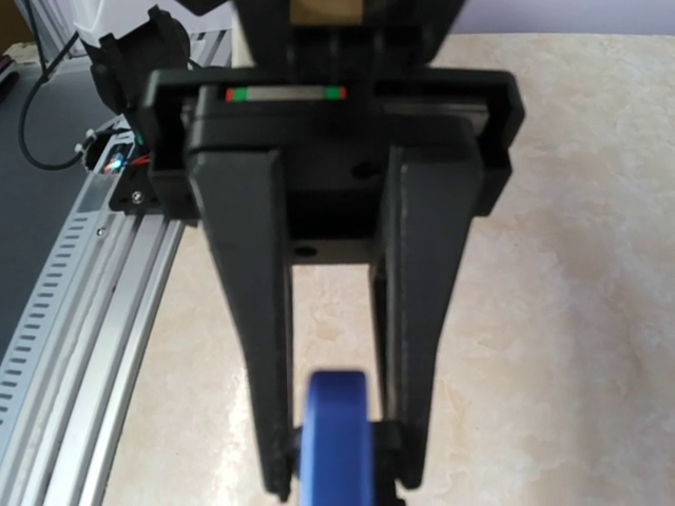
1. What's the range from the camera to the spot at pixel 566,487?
11.7 in.
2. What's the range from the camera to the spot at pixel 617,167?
17.3 in.
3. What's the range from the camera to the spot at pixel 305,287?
16.3 in.
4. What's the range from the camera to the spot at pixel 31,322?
17.0 in.
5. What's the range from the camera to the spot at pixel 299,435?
4.5 in.
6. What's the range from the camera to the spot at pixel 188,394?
14.7 in.
